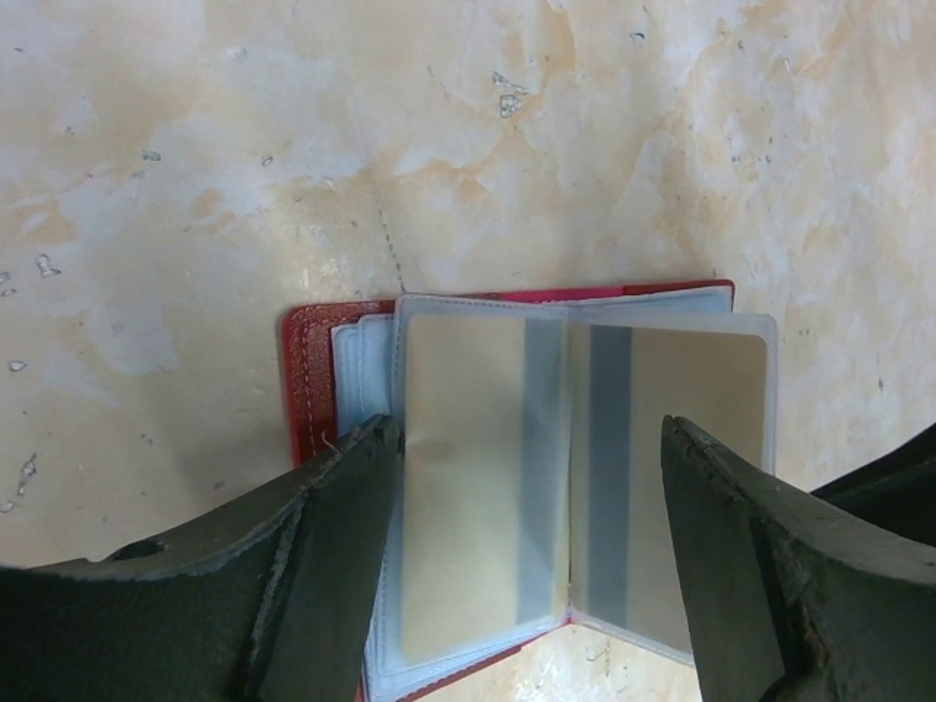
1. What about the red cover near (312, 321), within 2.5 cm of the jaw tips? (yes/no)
No
